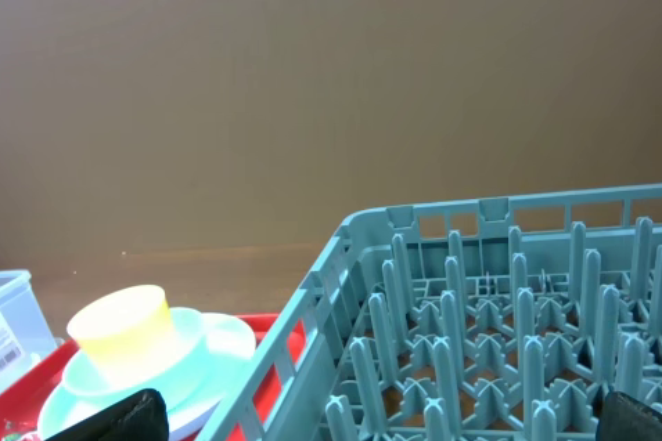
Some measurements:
does the gripper need to shift left to line up with the cup seen at column 119, row 329 Answer: Yes.
Distance of the rack seen at column 568, row 344 from the gripper fingertips, in centimetres? Roughly is fine. Answer: Distance from the claw tips to the rack seen at column 568, row 344 is estimated at 30cm.
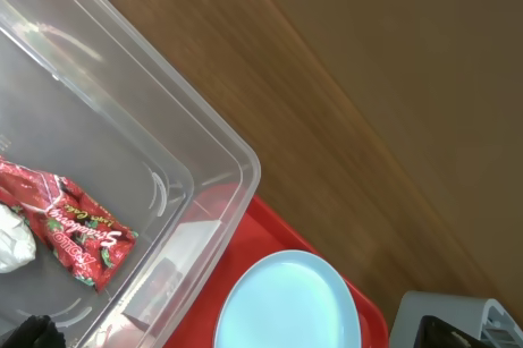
does the gripper need to shift left to line up with the red wrapper Answer: Yes.
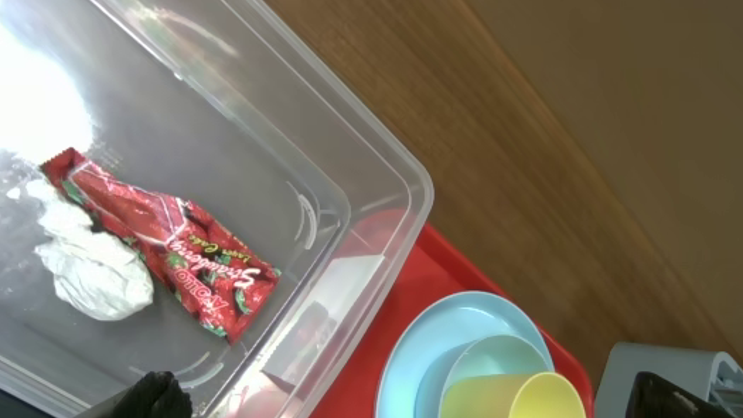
does the gripper need to shift left to line up with the wrapper Answer: Yes.
